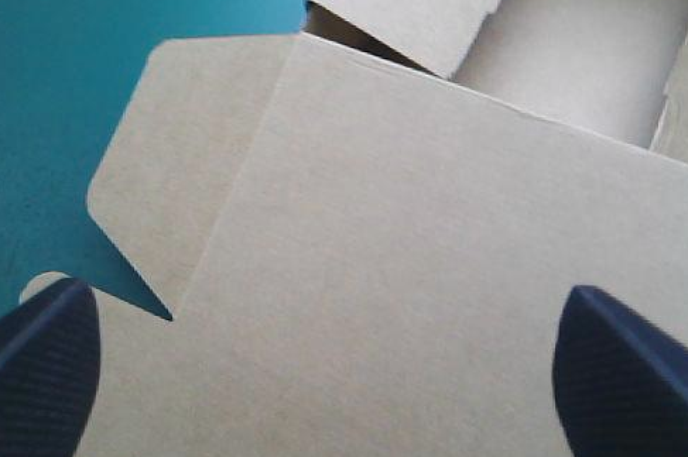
(1) What distance is the box at (365, 233) from the robot's fingertips?
Solution: 26.0 cm
